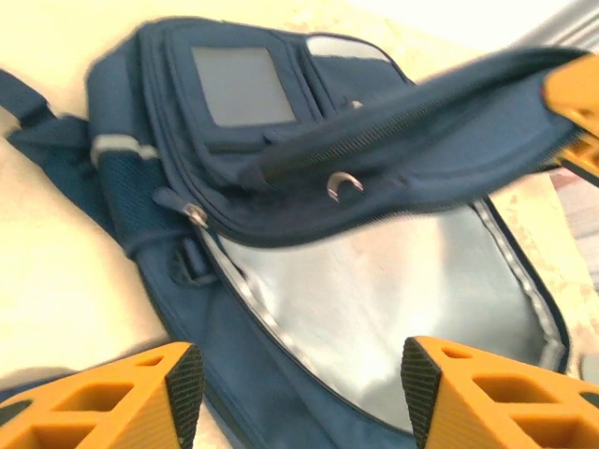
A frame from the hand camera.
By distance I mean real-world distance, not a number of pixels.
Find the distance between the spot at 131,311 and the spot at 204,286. 6.2 centimeters
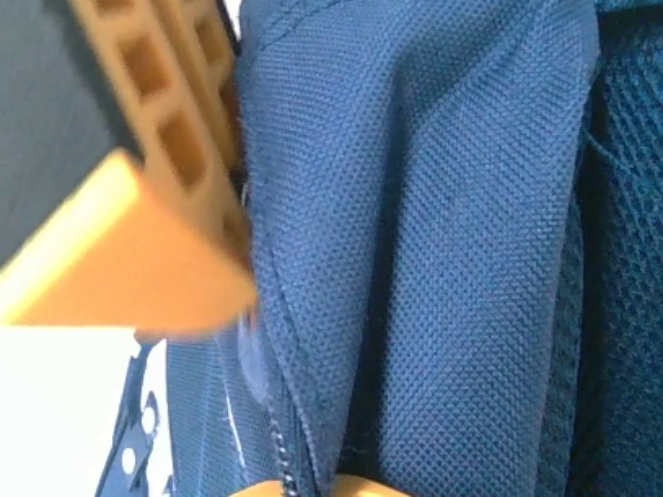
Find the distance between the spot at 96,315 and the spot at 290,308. 2.6 centimeters
